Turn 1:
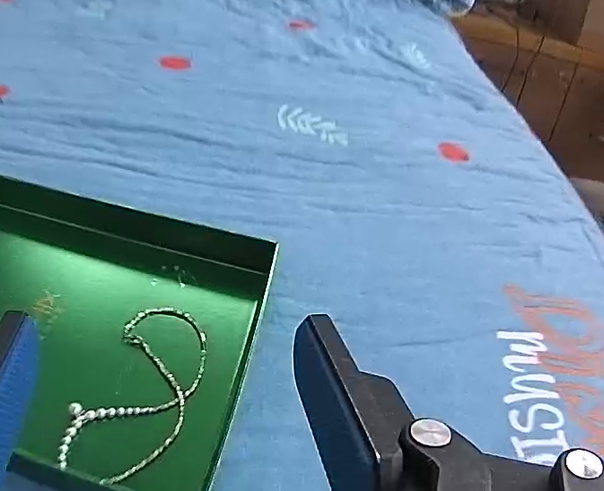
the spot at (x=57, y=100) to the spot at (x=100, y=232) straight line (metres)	0.250
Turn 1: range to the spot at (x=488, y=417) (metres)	0.368
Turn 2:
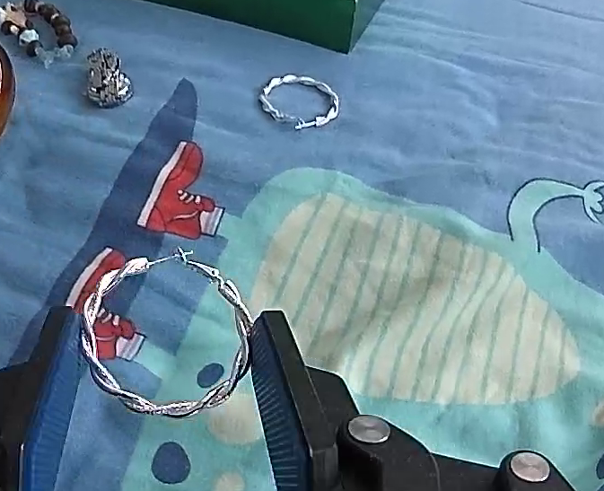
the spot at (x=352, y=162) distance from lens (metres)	0.244
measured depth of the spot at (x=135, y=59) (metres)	0.277
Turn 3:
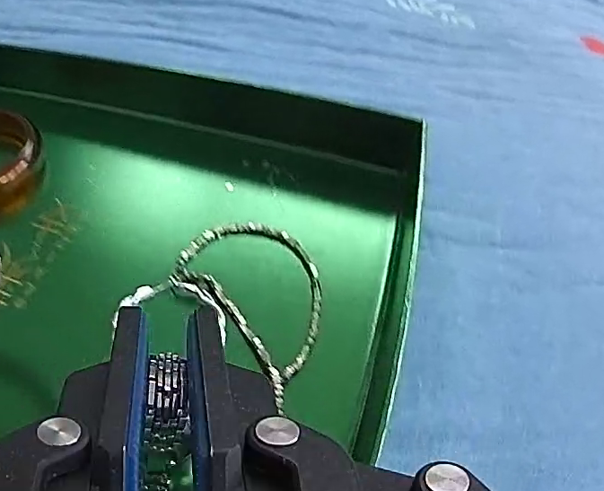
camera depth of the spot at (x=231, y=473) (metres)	0.073
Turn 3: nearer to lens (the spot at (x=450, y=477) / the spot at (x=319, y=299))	spot at (x=450, y=477)
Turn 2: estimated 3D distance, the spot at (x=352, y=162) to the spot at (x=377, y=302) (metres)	0.072
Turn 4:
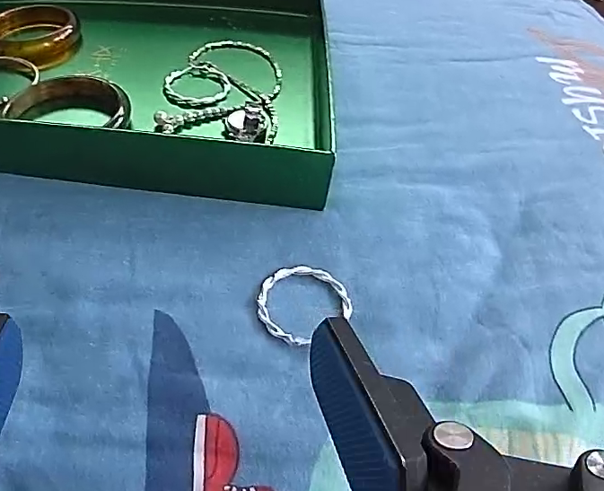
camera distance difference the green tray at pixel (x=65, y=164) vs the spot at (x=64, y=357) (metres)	0.053
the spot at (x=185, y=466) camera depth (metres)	0.178
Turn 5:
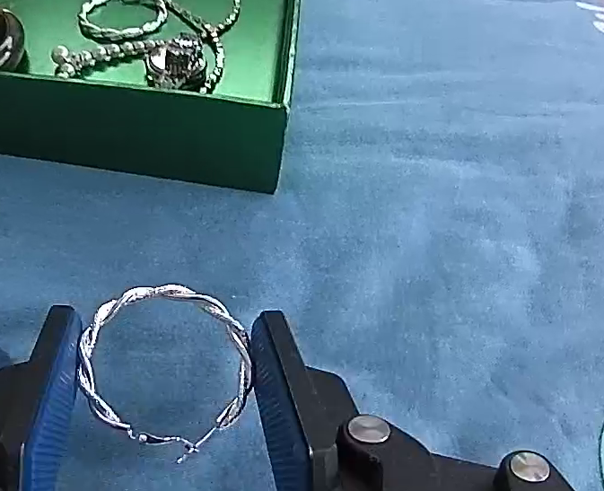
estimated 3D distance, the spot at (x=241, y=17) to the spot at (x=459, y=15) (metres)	0.120
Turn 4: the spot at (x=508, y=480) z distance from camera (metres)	0.076
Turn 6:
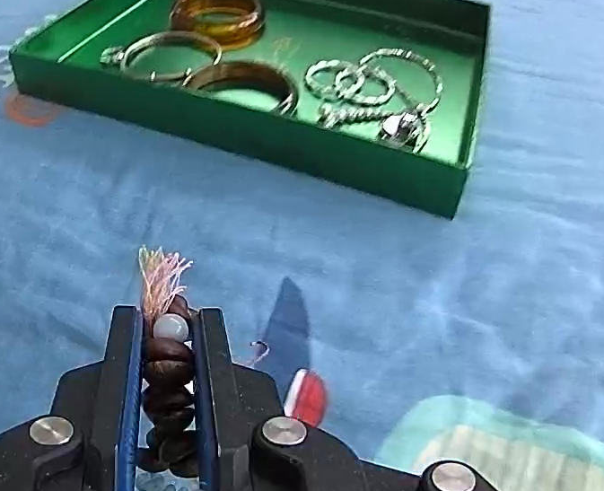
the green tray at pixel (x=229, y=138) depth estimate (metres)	0.300
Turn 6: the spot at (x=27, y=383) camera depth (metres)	0.210
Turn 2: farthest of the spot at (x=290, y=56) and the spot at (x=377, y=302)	spot at (x=290, y=56)
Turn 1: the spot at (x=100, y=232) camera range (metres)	0.425
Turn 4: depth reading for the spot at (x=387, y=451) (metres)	0.082
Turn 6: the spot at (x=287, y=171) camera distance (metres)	0.299
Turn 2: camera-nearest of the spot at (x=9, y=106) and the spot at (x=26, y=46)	spot at (x=9, y=106)
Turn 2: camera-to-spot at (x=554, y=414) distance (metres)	0.182
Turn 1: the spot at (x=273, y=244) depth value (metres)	0.414
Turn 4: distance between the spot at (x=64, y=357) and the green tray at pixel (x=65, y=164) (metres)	0.102
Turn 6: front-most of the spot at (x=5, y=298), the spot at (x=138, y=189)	spot at (x=5, y=298)
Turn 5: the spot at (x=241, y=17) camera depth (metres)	0.237
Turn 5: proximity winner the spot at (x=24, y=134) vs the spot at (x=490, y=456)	spot at (x=490, y=456)
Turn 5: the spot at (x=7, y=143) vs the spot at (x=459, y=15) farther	spot at (x=459, y=15)
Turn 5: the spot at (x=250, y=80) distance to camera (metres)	0.206
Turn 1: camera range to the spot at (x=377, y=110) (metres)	0.709
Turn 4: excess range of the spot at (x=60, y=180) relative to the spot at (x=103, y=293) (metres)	0.039
